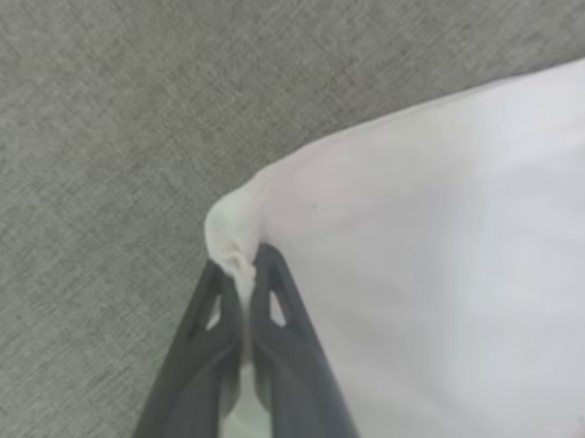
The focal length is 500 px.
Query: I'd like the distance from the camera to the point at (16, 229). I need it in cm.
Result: 12.6 cm
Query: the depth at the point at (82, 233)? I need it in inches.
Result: 4.9 in
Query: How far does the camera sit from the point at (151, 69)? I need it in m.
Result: 0.118 m
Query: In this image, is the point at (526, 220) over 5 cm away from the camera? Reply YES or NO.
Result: YES
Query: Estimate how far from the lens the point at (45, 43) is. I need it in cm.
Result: 11.8 cm
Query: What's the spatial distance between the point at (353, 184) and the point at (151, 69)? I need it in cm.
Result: 5.5 cm
